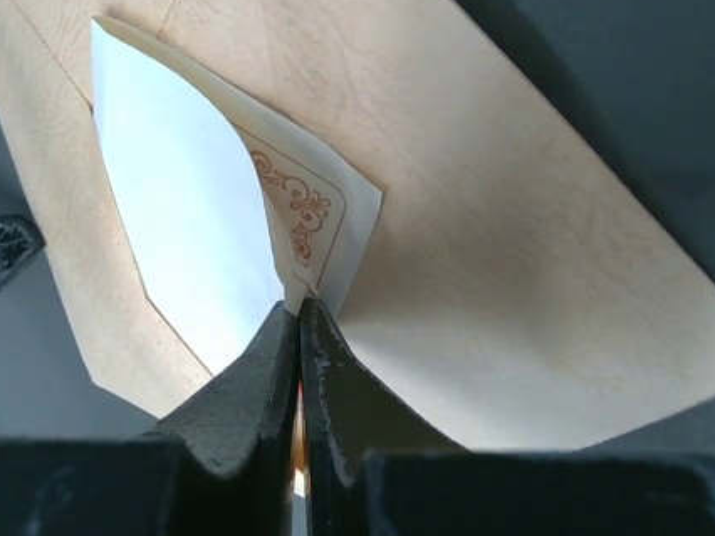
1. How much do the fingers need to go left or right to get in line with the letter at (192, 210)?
Left: 2.6 cm
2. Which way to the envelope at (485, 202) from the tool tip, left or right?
Right
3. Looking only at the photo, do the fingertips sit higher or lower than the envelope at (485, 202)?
Lower
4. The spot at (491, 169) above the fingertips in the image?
Yes
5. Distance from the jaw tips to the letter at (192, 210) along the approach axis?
Approximately 2.2 cm
